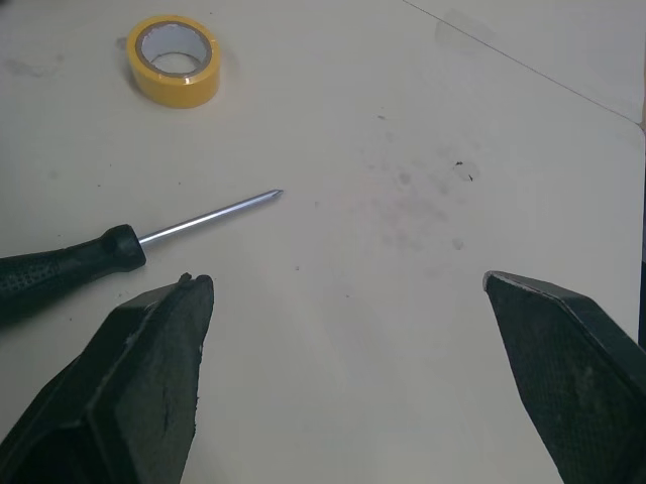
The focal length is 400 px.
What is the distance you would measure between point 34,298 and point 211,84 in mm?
133

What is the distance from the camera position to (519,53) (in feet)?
1.01

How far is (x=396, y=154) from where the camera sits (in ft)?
0.78

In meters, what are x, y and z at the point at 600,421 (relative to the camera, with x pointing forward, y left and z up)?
(0.061, -0.044, -0.028)

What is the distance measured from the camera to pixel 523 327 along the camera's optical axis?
8.2 cm

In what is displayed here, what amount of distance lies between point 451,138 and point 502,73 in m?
0.09

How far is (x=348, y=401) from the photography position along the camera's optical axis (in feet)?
0.56

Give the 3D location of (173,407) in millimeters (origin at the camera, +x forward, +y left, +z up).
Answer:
(70, 26, -29)

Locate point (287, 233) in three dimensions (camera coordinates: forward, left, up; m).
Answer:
(0.199, 0.018, 0.005)

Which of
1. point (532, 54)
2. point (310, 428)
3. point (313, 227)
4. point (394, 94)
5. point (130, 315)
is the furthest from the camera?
point (532, 54)

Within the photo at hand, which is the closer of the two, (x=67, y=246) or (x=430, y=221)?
(x=67, y=246)

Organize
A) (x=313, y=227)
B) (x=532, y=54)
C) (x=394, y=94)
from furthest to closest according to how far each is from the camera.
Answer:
(x=532, y=54) → (x=394, y=94) → (x=313, y=227)

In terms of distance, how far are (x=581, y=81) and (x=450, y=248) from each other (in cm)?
21.6

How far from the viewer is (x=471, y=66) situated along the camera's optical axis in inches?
11.33

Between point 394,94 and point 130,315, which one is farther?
point 394,94

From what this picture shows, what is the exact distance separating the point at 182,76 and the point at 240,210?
0.08 metres

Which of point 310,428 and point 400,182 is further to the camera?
point 400,182

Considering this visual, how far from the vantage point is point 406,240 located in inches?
8.53

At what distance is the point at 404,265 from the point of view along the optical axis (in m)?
0.21

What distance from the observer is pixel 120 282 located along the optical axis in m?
0.17

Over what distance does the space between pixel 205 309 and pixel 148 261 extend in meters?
0.10

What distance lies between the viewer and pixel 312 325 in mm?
183
